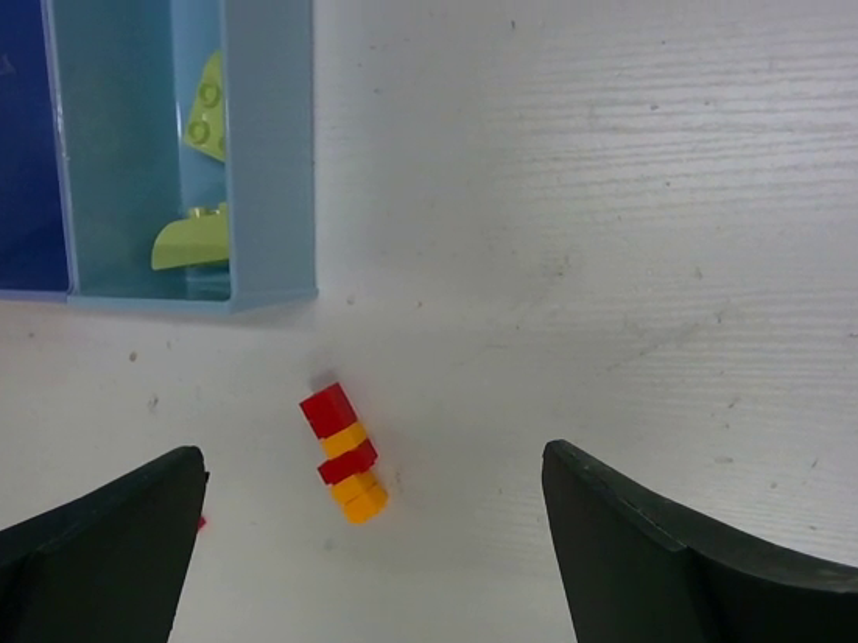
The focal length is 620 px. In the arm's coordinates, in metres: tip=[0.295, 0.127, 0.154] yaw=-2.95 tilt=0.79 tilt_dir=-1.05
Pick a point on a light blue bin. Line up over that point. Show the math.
Light blue bin: pixel (126, 61)
Spot straight below the gripper: (476, 381)
Offset right in the image: about -0.139 m
Offset up in the image: about 0.138 m
Image right, in the arm's axes = (cos(yaw), sin(yaw)) = (cos(-2.95), sin(-2.95)) = (-0.982, -0.190)
Image up, in the arm's axes = (-sin(yaw), cos(yaw)) = (0.190, -0.982)
Move = offset right * image right + offset up * image up = -0.139 * (-0.982, -0.190) + 0.138 * (0.190, -0.982) = (0.163, -0.109) m
Goal = tip + move = (0.295, 0.127) + (0.163, -0.109) = (0.458, 0.018) m
Distance to move = sqrt(0.163^2 + (-0.109)^2) = 0.196 m
Already lined up (within 0.02 m)? 0.196 >= 0.02, so no
